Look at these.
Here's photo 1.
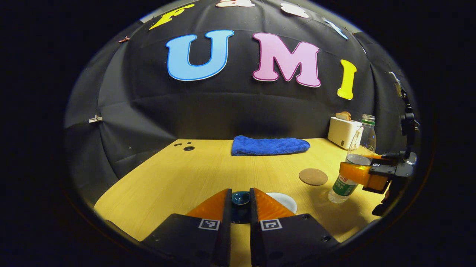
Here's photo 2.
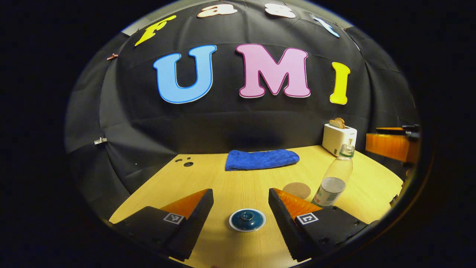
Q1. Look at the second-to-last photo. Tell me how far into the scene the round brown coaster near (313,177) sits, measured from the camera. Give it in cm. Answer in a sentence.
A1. The round brown coaster near (313,177) sits 27.2 cm from the camera.

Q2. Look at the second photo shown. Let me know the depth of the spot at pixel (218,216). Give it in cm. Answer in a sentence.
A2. From where the picture was taken, the spot at pixel (218,216) is about 24.4 cm away.

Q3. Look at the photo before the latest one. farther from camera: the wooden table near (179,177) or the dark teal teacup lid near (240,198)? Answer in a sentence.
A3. Comparing how far the wooden table near (179,177) and the dark teal teacup lid near (240,198) are from the camera, the farther is the wooden table.

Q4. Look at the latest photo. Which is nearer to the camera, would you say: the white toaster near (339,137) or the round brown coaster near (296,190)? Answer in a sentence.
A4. The nearer to the camera, of the white toaster near (339,137) and the round brown coaster near (296,190), is the round brown coaster.

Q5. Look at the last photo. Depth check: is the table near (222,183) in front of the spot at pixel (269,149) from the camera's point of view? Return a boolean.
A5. true

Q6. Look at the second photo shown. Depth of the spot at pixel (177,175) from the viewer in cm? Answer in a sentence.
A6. The distance between the lens and the spot at pixel (177,175) is 46.0 cm.

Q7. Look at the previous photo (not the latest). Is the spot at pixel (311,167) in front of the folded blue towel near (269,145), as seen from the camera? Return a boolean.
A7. true

